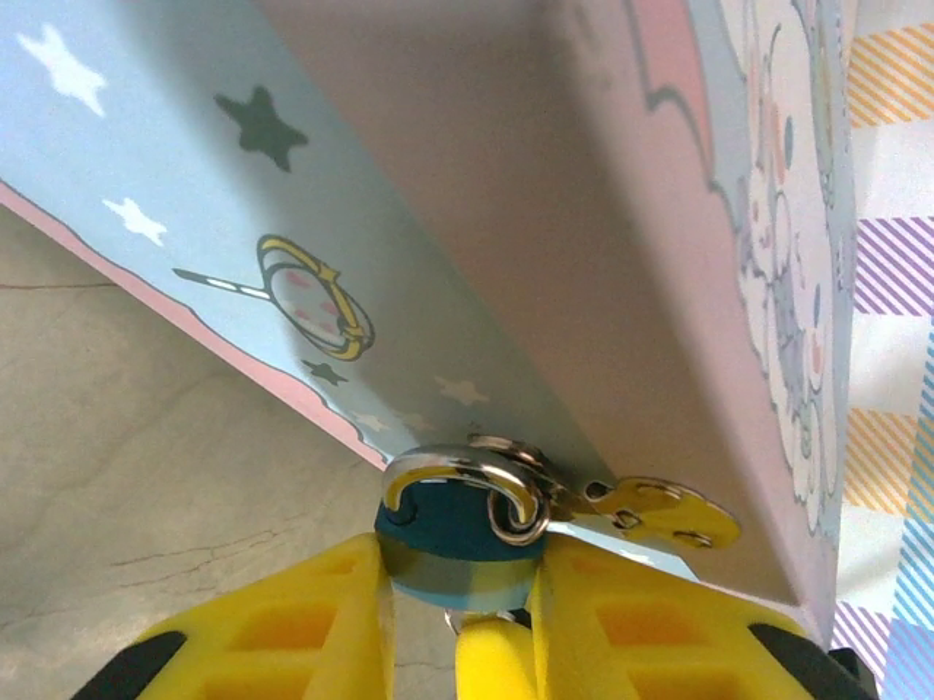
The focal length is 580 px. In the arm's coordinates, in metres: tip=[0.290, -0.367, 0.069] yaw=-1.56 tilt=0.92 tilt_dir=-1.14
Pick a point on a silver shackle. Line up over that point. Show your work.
Silver shackle: pixel (440, 470)
Going straight down, the gripper lands at: (463, 568)
Offset right in the image ~ -0.010 m
Offset up in the image ~ 0.020 m
Image right, in the arm's axes = (cos(yaw), sin(yaw)) = (cos(-1.56), sin(-1.56)) = (0.011, -1.000)
Image up, in the arm's axes = (-sin(yaw), cos(yaw)) = (1.000, 0.011)
Move = offset right * image right + offset up * image up = -0.010 * (0.011, -1.000) + 0.020 * (1.000, 0.011) = (0.020, 0.010) m
New position = tip + move = (0.290, -0.367) + (0.020, 0.010) = (0.310, -0.357) m
Distance to move = sqrt(0.020**2 + 0.010**2) = 0.022 m
Lined up before the move (within 0.02 m)? 0.022 >= 0.02, so no
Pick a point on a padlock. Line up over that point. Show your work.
Padlock: pixel (450, 530)
Going straight down, the gripper lands at: (463, 568)
Offset right in the image ~ -0.009 m
Offset up in the image ~ 0.011 m
Image right, in the arm's axes = (cos(yaw), sin(yaw)) = (cos(-1.56), sin(-1.56)) = (0.011, -1.000)
Image up, in the arm's axes = (-sin(yaw), cos(yaw)) = (1.000, 0.011)
Move = offset right * image right + offset up * image up = -0.009 * (0.011, -1.000) + 0.011 * (1.000, 0.011) = (0.011, 0.009) m
New position = tip + move = (0.290, -0.367) + (0.011, 0.009) = (0.301, -0.358) m
Distance to move = sqrt(0.011**2 + 0.009**2) = 0.014 m
Lined up before the move (within 0.02 m)? 0.014 < 0.02, so yes
